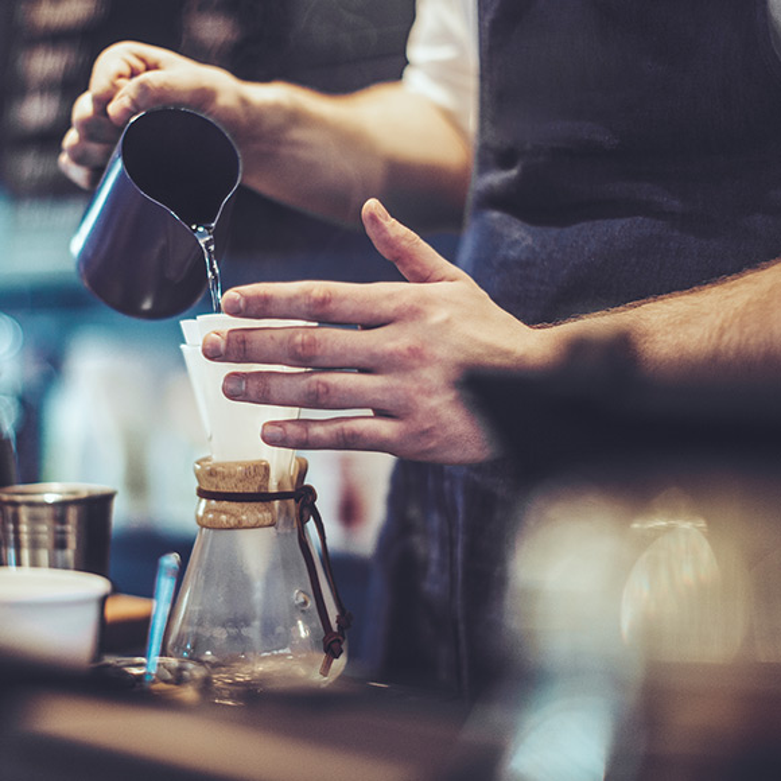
Prompt: Who is nearer to the camera, the glass carafe or the stainless steel milk pitcher?
Response: The glass carafe

Prompt: Sanity check: how long is the stainless steel milk pitcher really?
Response: Approximately 15.2 cm

Prompt: In this picture, how far from the camera is the leather tie cord?
Response: Approximately 81.3 cm

Prompt: Not the length, the width: how wide is the stainless steel milk pitcher?
Response: Approximately 9.7 cm

Prompt: what depth is the white paper coffee filter at (x=232, y=414) at
Response: Approximately 82.1 cm

